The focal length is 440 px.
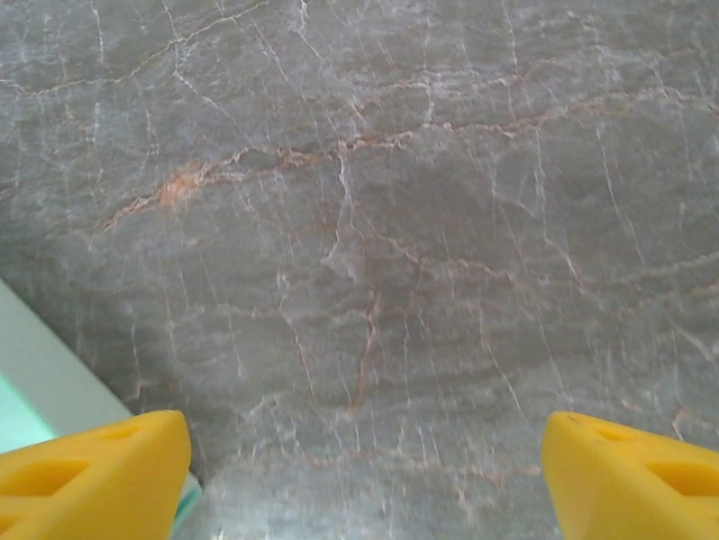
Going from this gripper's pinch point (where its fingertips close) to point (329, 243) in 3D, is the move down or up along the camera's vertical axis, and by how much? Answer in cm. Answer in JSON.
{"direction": "up", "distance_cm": 4.3}

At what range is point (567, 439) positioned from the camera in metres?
0.083

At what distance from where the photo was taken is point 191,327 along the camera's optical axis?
0.158 meters

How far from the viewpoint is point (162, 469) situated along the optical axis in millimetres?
84

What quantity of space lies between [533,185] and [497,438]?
0.089m

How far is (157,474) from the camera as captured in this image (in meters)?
0.082

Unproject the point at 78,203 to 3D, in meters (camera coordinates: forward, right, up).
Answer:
(0.164, -0.108, 0.024)

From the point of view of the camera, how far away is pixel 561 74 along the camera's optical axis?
158 millimetres

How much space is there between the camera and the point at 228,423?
155mm

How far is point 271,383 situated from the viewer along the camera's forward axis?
0.155 m

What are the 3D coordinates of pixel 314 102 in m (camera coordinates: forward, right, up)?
(0.162, -0.019, 0.060)

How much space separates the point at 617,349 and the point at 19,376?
190 millimetres

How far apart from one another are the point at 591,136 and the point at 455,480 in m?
0.130

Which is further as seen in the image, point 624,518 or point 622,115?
point 622,115

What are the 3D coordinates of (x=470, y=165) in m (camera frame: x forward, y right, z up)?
(0.157, 0.038, 0.036)

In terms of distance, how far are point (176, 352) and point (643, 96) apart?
0.191 m

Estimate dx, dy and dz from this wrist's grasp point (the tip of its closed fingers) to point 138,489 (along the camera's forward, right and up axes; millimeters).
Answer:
(-18, -40, -4)

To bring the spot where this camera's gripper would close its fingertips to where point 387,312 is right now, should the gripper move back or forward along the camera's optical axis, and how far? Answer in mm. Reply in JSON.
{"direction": "forward", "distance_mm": 62}

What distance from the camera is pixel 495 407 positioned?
0.150 metres

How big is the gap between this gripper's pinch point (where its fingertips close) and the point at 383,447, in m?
0.064

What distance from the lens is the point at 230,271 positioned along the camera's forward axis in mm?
159

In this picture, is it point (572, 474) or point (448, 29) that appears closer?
point (572, 474)

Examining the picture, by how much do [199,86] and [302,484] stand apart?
150 millimetres

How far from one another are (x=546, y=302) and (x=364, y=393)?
0.232ft
